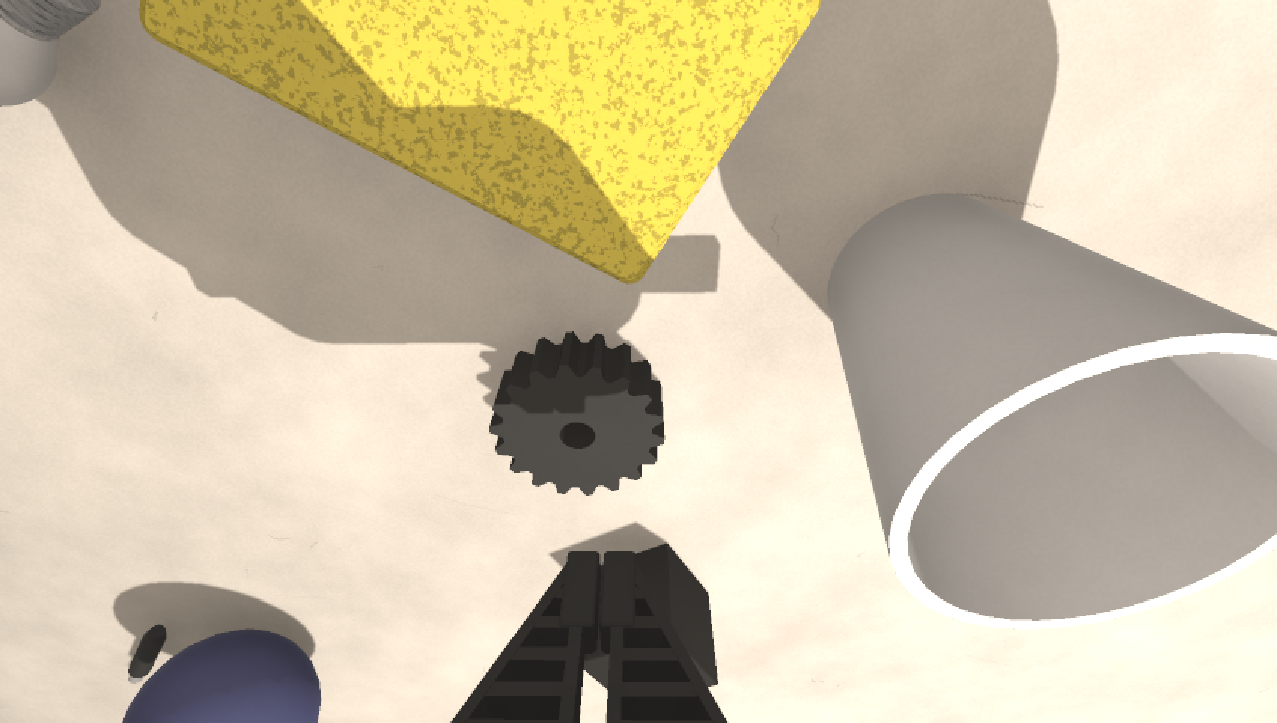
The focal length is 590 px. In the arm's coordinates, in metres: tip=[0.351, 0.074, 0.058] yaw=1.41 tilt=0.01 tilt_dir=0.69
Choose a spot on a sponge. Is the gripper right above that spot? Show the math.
Sponge: pixel (515, 97)
Going straight down, the gripper lands at: (609, 443)
Offset right in the image ≈ -0.014 m
Offset up in the image ≈ 0.096 m
Image right, in the arm's axes = (cos(yaw), sin(yaw)) = (cos(1.41), sin(1.41)) = (0.160, 0.987)
Image up, in the arm's axes = (-sin(yaw), cos(yaw)) = (-0.987, 0.160)
Move = offset right · image right + offset up · image up = -0.014 · (0.160, 0.987) + 0.096 · (-0.987, 0.160) = (-0.097, 0.002) m
New position = tip + move = (0.351, 0.074) + (-0.097, 0.002) = (0.254, 0.076) m
Length of the move = √((-0.097)² + 0.002²) = 0.097 m
Lined up (within 0.02 m)? 0.097 ≥ 0.02, so no
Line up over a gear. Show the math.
Gear: pixel (582, 398)
Going straight down, the gripper lands at: (609, 443)
Offset right in the image ≈ -0.007 m
Offset up in the image ≈ 0.016 m
Image right, in the arm's axes = (cos(yaw), sin(yaw)) = (cos(1.41), sin(1.41)) = (0.160, 0.987)
Image up, in the arm's axes = (-sin(yaw), cos(yaw)) = (-0.987, 0.160)
Move = offset right · image right + offset up · image up = -0.007 · (0.160, 0.987) + 0.016 · (-0.987, 0.160) = (-0.017, -0.004) m
New position = tip + move = (0.351, 0.074) + (-0.017, -0.004) = (0.334, 0.070) m
Length of the move = √((-0.017)² + (-0.004)²) = 0.017 m
Lined up before the move (within 0.02 m)? 0.017 < 0.02, so yes
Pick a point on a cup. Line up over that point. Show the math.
Cup: pixel (1074, 460)
Going straight down, the gripper lands at: (609, 443)
Offset right in the image ≈ 0.103 m
Offset up in the image ≈ 0.026 m (measured parallel to the ground, though from here the point appears below the landing spot)
Image right, in the arm's axes = (cos(yaw), sin(yaw)) = (cos(1.41), sin(1.41)) = (0.160, 0.987)
Image up, in the arm's axes = (-sin(yaw), cos(yaw)) = (-0.987, 0.160)
Move = offset right · image right + offset up · image up = 0.103 · (0.160, 0.987) + 0.026 · (-0.987, 0.160) = (-0.009, 0.106) m
New position = tip + move = (0.351, 0.074) + (-0.009, 0.106) = (0.342, 0.180) m
Length of the move = √((-0.009)² + 0.106²) = 0.106 m
Lined up before the move (within 0.02 m)? 0.106 ≥ 0.02, so no
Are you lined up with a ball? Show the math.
Ball: pixel (232, 683)
Going straight down, the gripper lands at: (609, 443)
Offset right in the image ≈ -0.143 m
Offset up in the image ≈ -0.105 m
Image right, in the arm's axes = (cos(yaw), sin(yaw)) = (cos(1.41), sin(1.41)) = (0.160, 0.987)
Image up, in the arm's axes = (-sin(yaw), cos(yaw)) = (-0.987, 0.160)
Move = offset right · image right + offset up · image up = -0.143 · (0.160, 0.987) + (-0.105) · (-0.987, 0.160) = (0.081, -0.158) m
New position = tip + move = (0.351, 0.074) + (0.081, -0.158) = (0.432, -0.084) m
Length of the move = √(0.081² + (-0.158)²) = 0.178 m
Lined up (within 0.02 m)? 0.178 ≥ 0.02, so no
